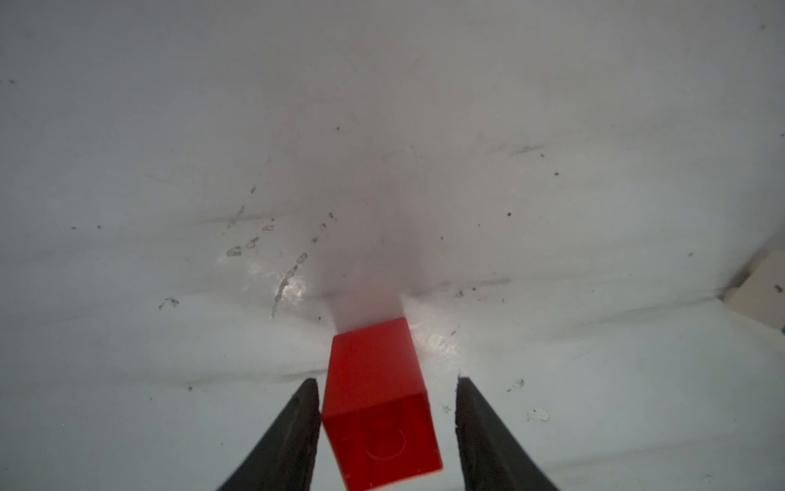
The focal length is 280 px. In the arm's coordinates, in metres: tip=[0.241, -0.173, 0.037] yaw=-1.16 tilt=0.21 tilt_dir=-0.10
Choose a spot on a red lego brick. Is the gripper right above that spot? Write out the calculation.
Red lego brick: pixel (377, 422)
Going straight down, the gripper lands at: (389, 395)
Error right in the picture ≈ -0.005 m
Error up in the picture ≈ 0.001 m
Picture right, in the arm's axes = (cos(yaw), sin(yaw)) = (cos(-1.16), sin(-1.16)) = (0.399, -0.917)
Picture up, in the arm's axes = (-sin(yaw), cos(yaw)) = (0.917, 0.399)
Move = error right · picture right + error up · picture up = -0.005 · (0.399, -0.917) + 0.001 · (0.917, 0.399) = (-0.001, 0.005) m
Goal = tip + move = (0.241, -0.173) + (-0.001, 0.005) = (0.240, -0.168) m
Length of the move = √((-0.001)² + 0.005²) = 0.005 m
Lined up (within 0.02 m)? 0.005 < 0.02, so yes
